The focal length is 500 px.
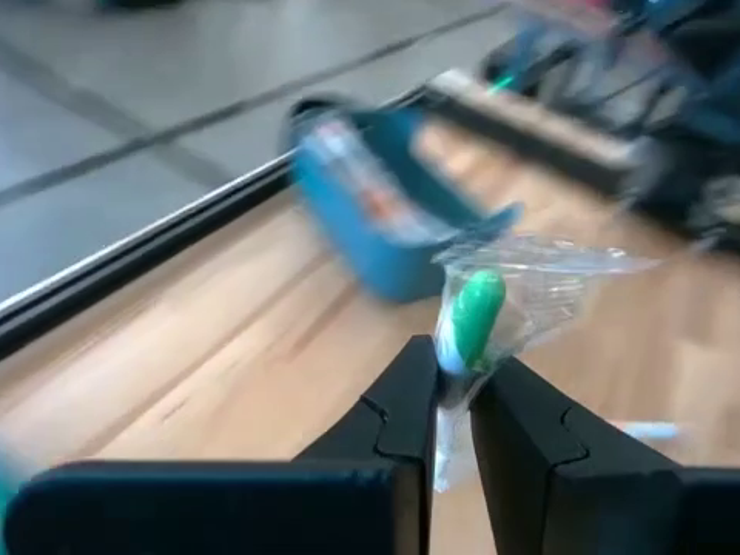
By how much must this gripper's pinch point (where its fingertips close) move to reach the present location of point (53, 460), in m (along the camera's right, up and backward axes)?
(-0.196, -0.083, -0.182)

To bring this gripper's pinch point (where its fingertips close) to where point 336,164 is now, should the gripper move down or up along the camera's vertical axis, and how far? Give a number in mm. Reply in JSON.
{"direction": "up", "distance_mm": 121}

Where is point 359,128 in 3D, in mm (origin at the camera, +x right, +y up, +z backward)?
(-9, 152, -513)

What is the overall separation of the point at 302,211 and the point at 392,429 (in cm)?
44.5

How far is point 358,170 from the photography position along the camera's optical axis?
0.456 metres

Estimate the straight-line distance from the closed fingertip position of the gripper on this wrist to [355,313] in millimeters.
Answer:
305

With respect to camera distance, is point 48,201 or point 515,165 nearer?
point 515,165

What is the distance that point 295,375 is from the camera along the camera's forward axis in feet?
1.176

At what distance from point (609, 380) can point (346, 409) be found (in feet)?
0.740

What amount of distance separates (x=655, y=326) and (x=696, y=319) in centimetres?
5.8

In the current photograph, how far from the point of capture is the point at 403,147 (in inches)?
20.77

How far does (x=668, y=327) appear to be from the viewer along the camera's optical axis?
46.9 cm

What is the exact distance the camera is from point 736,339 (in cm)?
47.3

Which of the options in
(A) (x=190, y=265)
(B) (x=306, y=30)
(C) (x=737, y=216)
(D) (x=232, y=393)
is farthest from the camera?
(B) (x=306, y=30)

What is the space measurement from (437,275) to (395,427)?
34.7 centimetres

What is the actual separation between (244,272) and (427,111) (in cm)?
41.7

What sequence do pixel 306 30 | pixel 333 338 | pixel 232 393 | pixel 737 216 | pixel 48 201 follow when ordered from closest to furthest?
pixel 232 393
pixel 333 338
pixel 737 216
pixel 48 201
pixel 306 30

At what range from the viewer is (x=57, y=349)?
1.123 ft

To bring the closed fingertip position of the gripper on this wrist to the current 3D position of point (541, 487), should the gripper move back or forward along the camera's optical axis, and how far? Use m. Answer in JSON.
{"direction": "back", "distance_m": 0.050}

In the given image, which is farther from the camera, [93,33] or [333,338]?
[93,33]

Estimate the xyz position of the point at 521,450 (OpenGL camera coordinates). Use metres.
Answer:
(0.020, -0.023, -0.065)

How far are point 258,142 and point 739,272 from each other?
199.5 centimetres

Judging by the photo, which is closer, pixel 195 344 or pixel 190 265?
pixel 195 344

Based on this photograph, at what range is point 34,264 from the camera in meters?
1.499

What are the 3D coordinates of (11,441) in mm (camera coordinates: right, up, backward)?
(-203, -93, -294)

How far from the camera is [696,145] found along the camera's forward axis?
557mm

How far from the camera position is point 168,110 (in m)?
2.306
